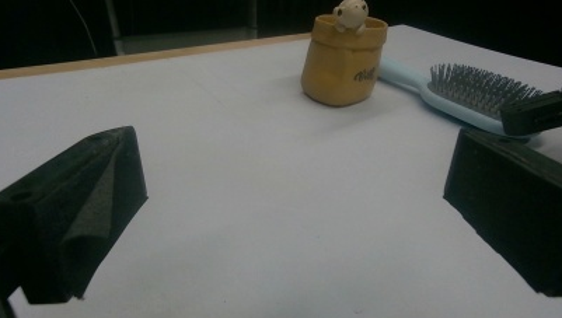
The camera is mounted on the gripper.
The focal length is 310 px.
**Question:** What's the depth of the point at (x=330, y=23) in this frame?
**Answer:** It's 12.0 in away.

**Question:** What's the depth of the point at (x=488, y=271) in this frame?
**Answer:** It's 6.5 in away.

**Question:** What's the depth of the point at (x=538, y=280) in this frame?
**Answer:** It's 2.7 in away.

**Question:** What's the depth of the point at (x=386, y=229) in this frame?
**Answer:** It's 7.3 in away.

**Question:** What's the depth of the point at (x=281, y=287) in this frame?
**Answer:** It's 5.9 in away.

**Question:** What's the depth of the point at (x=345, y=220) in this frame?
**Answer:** It's 7.4 in away.

